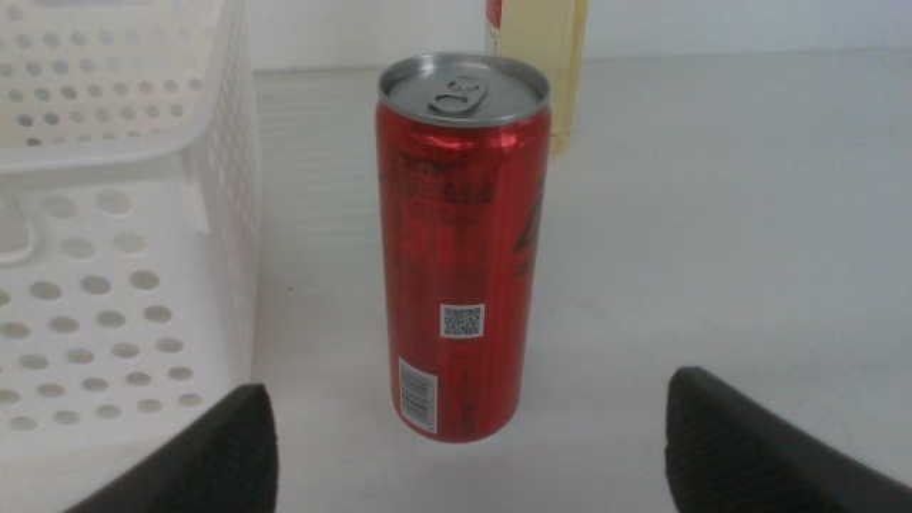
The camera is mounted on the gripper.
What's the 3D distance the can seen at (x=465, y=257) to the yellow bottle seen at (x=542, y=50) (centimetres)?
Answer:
about 26.3 cm
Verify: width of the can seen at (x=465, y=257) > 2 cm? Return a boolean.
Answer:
true
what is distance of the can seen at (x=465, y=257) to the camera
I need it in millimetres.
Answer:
about 201 mm
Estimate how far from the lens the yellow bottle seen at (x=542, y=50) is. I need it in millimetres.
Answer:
about 421 mm
